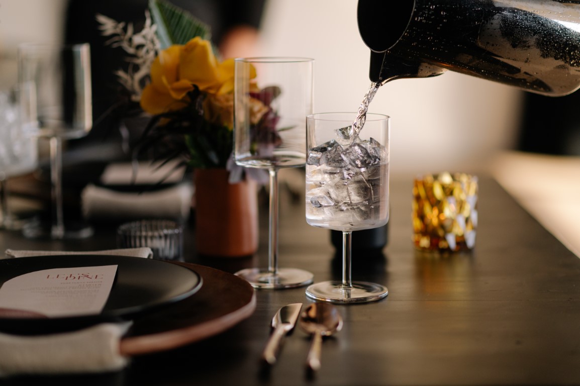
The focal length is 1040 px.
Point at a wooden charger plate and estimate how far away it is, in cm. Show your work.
Pixel: (192, 314)
Edges: (119, 351), (251, 286)
Span in pixels = sqrt((251 - 119)^2 + (351 - 286)^2) = 147 px
Real span ≈ 12.0 cm
Distance = focal length * real span / span in pixels = 1040 * 12.0 / 147 = 84.9 cm
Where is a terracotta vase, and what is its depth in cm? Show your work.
Pixel: (225, 215)
Edges: (213, 169), (234, 257)
Span in pixels = sqrt((234 - 213)^2 + (257 - 169)^2) = 90 px
Real span ≈ 10.0 cm
Distance = focal length * real span / span in pixels = 1040 * 10.0 / 90 = 115.6 cm
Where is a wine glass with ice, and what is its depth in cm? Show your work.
Pixel: (347, 190)
Edges: (347, 114), (347, 302)
Span in pixels = 302 - 114 = 188 px
Real span ≈ 17.3 cm
Distance = focal length * real span / span in pixels = 1040 * 17.3 / 188 = 95.7 cm
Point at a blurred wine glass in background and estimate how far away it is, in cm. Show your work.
Pixel: (58, 118)
Edges: (56, 45), (60, 238)
Span in pixels = sqrt((60 - 56)^2 + (238 - 45)^2) = 193 px
Real span ≈ 23.2 cm
Distance = focal length * real span / span in pixels = 1040 * 23.2 / 193 = 125.0 cm
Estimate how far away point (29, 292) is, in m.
0.876
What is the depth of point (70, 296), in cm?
86.8
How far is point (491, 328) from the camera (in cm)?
89.4
